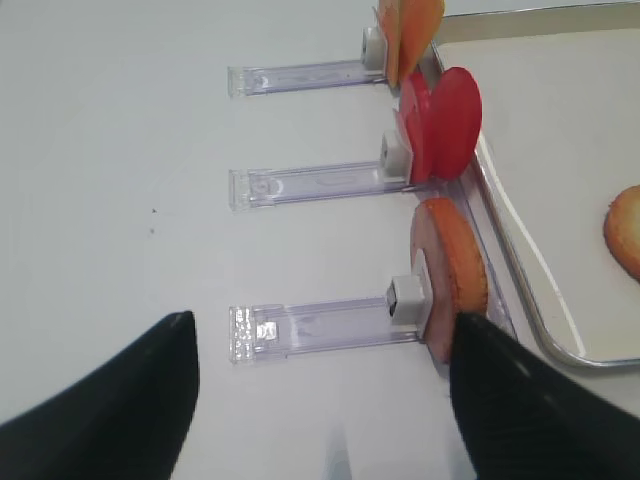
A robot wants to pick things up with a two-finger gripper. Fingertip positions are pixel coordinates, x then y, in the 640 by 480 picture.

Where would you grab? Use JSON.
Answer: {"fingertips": [[388, 115], [491, 130]]}

